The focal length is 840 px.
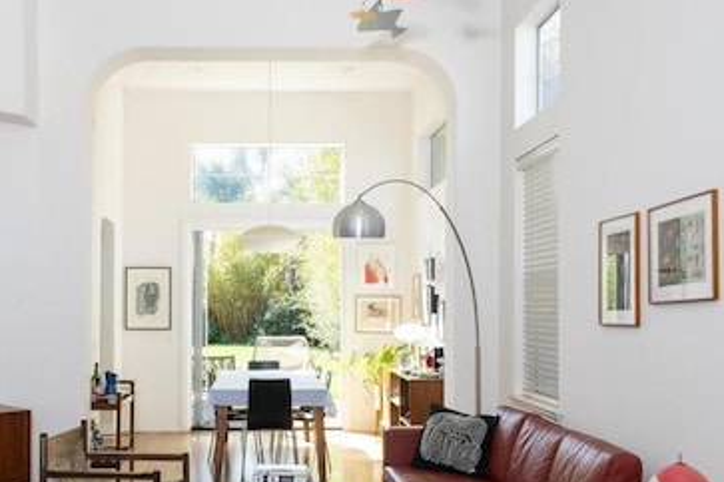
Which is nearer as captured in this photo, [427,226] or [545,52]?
[545,52]

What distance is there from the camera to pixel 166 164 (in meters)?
9.46

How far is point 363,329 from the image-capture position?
9.50 metres

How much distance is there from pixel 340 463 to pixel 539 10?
4226 millimetres

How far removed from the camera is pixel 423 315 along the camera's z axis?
348 inches

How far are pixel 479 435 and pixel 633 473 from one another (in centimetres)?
155

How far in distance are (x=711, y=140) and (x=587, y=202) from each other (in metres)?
1.22

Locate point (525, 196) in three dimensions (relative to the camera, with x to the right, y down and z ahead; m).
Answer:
(1.07, -0.29, 5.67)

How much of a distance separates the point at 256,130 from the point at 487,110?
13.4 ft

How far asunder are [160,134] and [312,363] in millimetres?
3237

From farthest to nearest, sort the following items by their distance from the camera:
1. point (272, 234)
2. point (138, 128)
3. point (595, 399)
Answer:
point (138, 128) > point (272, 234) > point (595, 399)

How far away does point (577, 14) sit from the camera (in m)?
4.70

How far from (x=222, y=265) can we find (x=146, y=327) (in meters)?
1.67

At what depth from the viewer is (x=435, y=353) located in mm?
7967

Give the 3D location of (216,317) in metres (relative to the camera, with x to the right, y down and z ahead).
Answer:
(-1.86, 0.98, 10.49)

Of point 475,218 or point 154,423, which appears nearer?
point 475,218

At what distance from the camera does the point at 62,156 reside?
5697 mm

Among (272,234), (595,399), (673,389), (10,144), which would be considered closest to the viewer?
(673,389)

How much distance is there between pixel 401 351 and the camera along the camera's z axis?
29.4ft

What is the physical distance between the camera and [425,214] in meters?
9.03

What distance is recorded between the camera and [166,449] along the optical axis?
815 cm

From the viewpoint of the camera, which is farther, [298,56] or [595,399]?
[298,56]

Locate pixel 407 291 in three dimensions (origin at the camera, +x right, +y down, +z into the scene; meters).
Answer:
(0.51, 0.59, 9.57)
